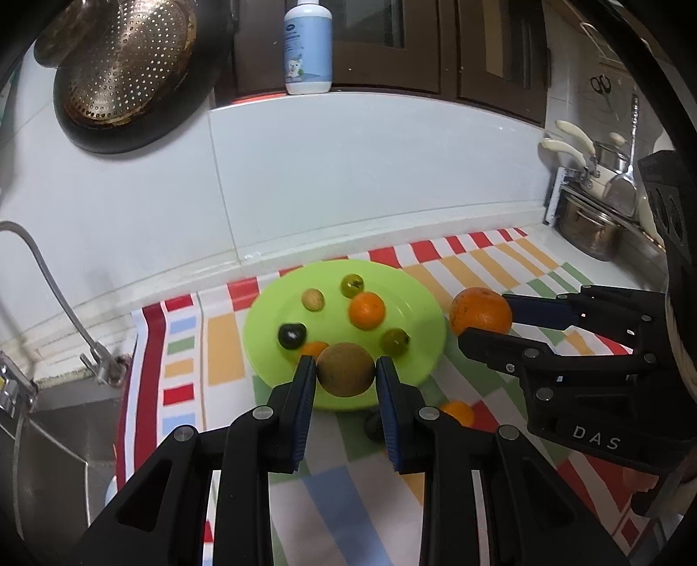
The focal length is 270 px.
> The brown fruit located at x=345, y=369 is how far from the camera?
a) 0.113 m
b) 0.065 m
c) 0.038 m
a
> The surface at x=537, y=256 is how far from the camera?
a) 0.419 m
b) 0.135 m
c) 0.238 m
a
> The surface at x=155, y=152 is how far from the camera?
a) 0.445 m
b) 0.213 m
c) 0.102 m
b
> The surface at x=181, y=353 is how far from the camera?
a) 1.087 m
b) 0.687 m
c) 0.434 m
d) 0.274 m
d
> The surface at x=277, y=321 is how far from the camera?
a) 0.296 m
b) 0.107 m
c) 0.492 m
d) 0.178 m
a
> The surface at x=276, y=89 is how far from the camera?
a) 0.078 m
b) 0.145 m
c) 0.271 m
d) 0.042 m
c
